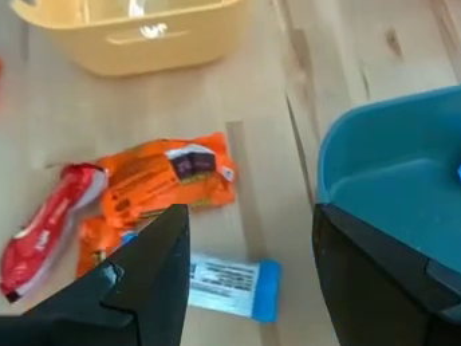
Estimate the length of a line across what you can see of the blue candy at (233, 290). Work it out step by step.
True span ≈ 2.7 cm
Edge pixels: (232, 313), (236, 262)
Span in pixels = √((236 - 232)² + (313 - 262)²) = 51 px
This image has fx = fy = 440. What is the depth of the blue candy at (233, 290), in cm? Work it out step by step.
Depth = focal length · true span / span in pixels = 440 · 2.7 / 51 = 23.3 cm
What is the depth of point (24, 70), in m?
0.305
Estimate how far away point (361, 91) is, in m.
0.295
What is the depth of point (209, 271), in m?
0.244
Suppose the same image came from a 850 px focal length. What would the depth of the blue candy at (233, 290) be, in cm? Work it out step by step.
Depth = focal length · true span / span in pixels = 850 · 2.7 / 51 = 45.0 cm
